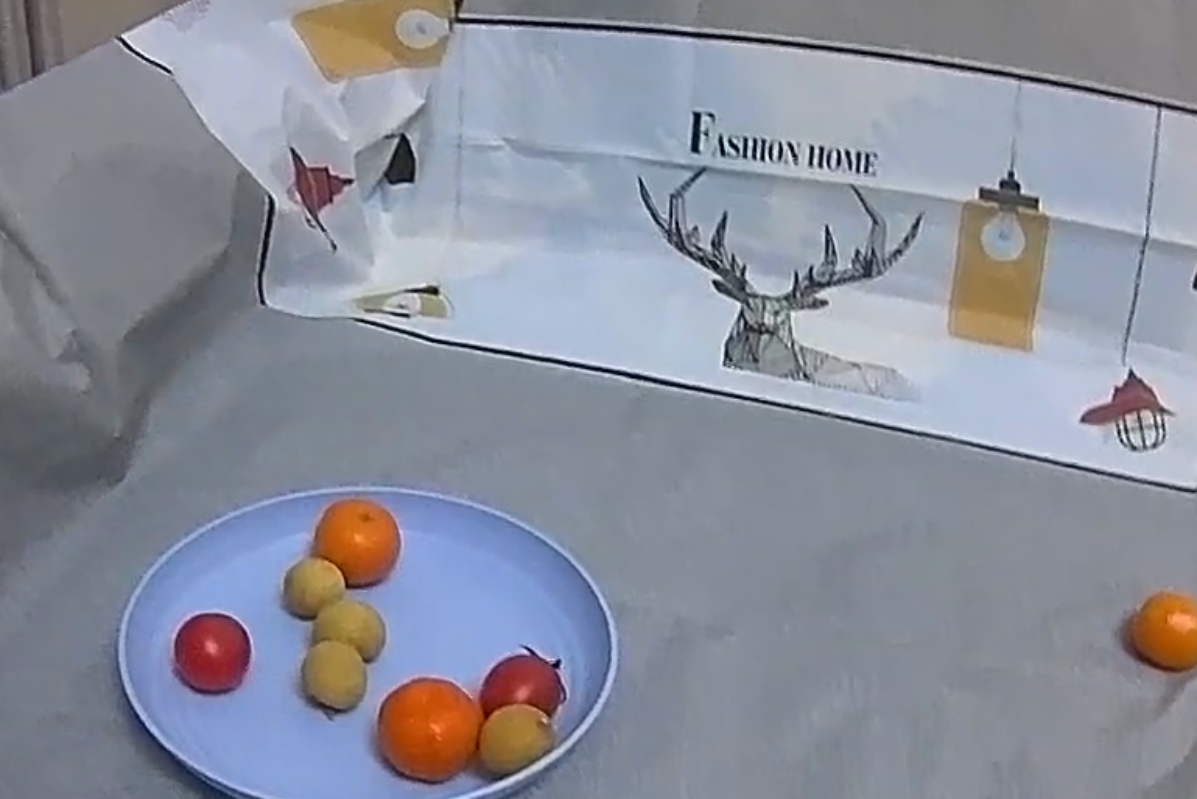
Looking at the orange fruit located at x=425, y=723, how wide is it?
[A] 7.8 centimeters [B] 3.8 centimeters
=> [B]
Find the depth of the orange fruit located at x=425, y=723.
[A] 10.6 centimeters [B] 16.7 centimeters [C] 41.5 centimeters [D] 26.3 centimeters
=> [C]
How far is the smaller yellow fruit located at x=347, y=623 away from the orange fruit located at x=425, y=723?
[A] 3.7 centimeters [B] 2.0 centimeters [C] 1.1 centimeters [D] 6.6 centimeters
=> [D]
